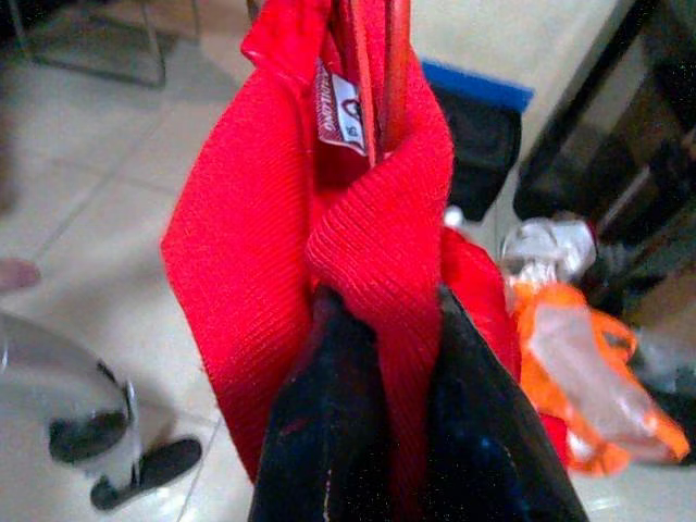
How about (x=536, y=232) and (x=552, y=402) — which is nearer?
(x=552, y=402)

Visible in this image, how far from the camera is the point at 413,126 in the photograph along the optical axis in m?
0.079

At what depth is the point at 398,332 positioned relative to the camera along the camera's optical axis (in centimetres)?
6.2

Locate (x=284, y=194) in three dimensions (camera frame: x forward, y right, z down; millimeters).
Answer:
(111, -16, -16)

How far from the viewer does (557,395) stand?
70.3cm

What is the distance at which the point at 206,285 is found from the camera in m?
0.098

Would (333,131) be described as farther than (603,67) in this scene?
No

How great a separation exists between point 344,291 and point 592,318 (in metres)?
0.847

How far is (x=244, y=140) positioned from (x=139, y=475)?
2.772 feet

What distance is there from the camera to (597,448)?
679 mm

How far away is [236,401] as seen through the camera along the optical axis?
0.085 metres

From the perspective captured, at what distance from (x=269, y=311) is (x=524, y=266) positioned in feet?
3.510

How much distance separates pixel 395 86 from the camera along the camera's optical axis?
3.05 inches

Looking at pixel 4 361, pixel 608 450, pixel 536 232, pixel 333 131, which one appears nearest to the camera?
pixel 333 131

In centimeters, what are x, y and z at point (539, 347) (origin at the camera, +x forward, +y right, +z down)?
(84.1, 37.4, 17.8)

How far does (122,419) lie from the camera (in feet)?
1.849

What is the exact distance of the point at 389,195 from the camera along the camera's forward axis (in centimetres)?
6.8

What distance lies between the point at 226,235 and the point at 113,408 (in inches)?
21.97

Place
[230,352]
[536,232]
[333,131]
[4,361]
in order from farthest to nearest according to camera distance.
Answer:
[536,232] → [4,361] → [333,131] → [230,352]

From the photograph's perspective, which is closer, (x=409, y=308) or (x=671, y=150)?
(x=409, y=308)

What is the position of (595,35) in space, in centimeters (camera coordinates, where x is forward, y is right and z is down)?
(118.5, 67.8, -60.1)

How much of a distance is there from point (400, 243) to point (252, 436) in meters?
0.047

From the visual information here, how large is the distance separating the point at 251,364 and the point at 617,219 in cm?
115.4
